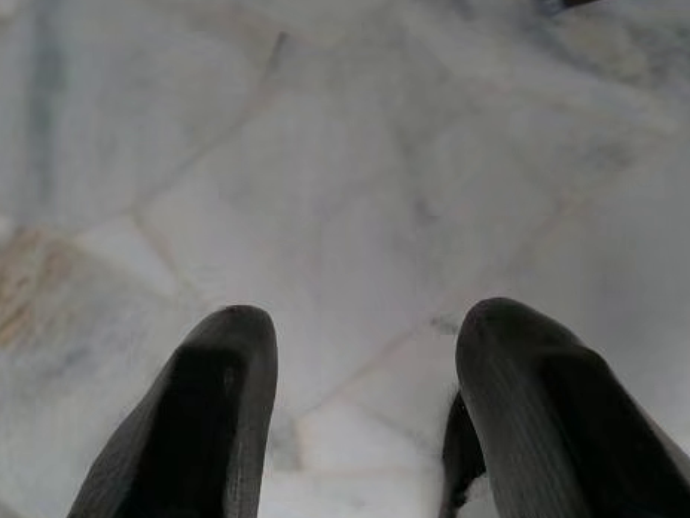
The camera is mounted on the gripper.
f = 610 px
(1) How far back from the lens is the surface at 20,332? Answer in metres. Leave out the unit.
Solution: 0.750
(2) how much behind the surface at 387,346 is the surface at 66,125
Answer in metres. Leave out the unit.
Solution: 0.116
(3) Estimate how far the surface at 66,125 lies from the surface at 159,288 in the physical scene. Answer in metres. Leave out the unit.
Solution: 0.269
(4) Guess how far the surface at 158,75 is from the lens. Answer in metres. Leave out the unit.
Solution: 0.809
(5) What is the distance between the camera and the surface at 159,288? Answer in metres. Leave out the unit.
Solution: 0.731
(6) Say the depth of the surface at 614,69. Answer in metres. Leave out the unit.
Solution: 0.703
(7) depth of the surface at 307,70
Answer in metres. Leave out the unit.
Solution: 0.764
